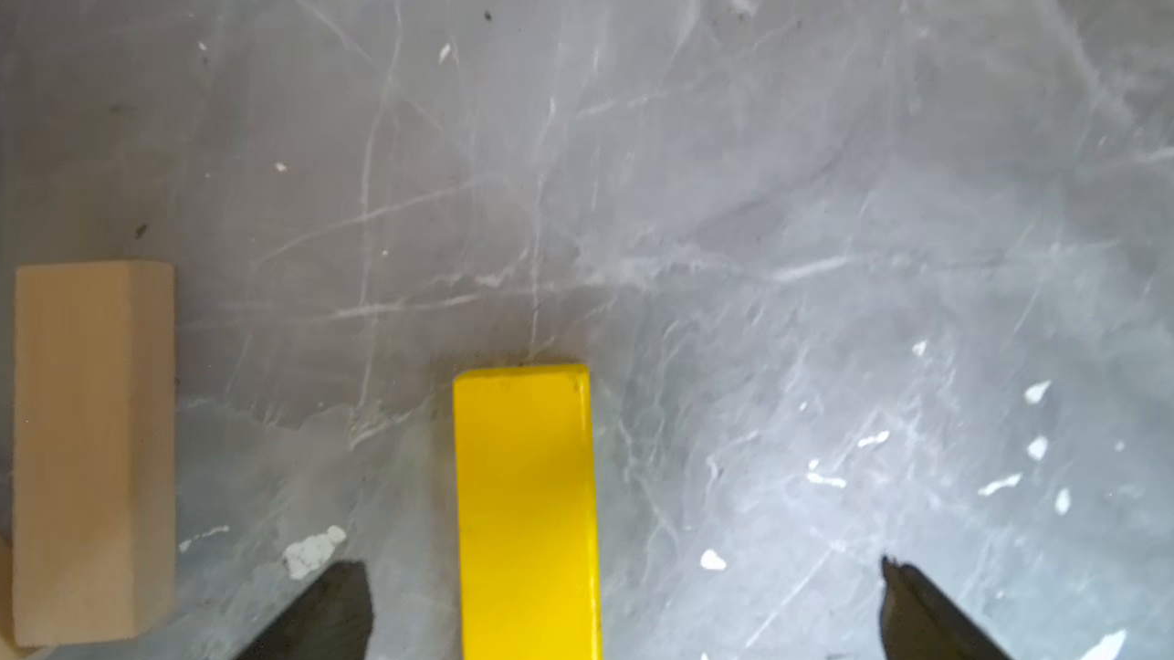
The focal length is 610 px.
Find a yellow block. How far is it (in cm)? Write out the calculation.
Position in the image: (523, 412)
Edge pixels: (462, 596), (598, 590)
Span in the image = √((598 − 462)² + (596 − 590)²) = 136 px
Real span ≈ 2.9 cm
Distance = focal length × real span ÷ span in the image = 610 × 2.9 ÷ 136 = 13.0 cm
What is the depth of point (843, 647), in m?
0.147
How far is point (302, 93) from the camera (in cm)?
15.1
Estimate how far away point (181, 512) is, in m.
0.143
